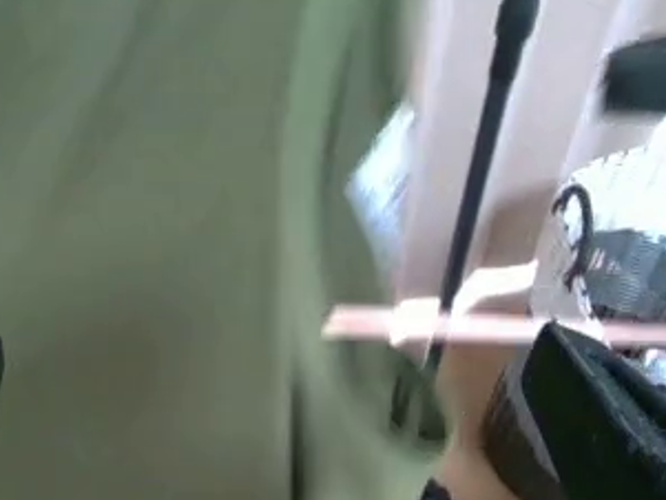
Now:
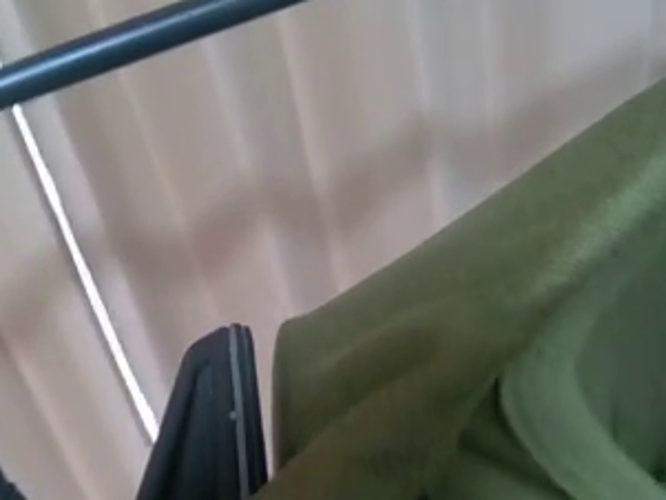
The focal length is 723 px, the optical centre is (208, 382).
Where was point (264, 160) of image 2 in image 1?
out of view
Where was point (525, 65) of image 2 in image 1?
out of view
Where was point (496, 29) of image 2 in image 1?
out of view
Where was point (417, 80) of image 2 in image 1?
out of view
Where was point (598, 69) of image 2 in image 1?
out of view
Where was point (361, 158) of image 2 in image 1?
out of view
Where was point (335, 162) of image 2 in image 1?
out of view
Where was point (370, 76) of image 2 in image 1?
out of view
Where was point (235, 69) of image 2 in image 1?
out of view
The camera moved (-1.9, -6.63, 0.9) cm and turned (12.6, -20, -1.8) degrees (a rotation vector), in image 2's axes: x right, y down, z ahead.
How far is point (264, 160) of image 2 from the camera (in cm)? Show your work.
In image 1: out of view, so can't triangulate
Depth by eye ≈ 66.2 cm
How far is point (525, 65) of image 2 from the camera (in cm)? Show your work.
In image 1: out of view, so can't triangulate
Depth by eye ≈ 66.7 cm
